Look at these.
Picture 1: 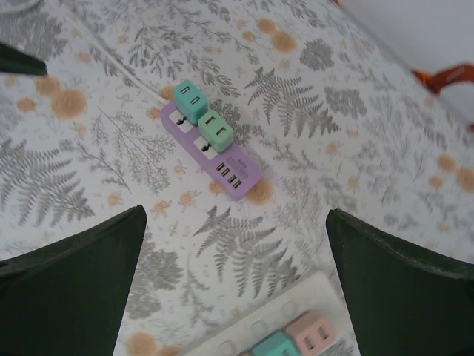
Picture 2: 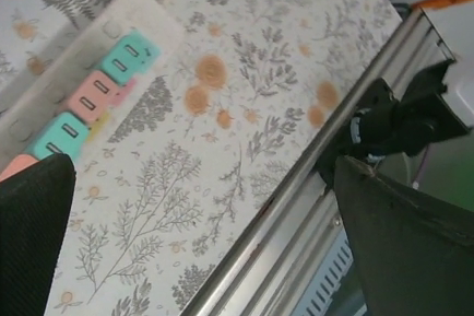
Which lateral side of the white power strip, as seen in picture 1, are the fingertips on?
left
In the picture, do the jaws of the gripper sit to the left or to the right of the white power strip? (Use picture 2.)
right
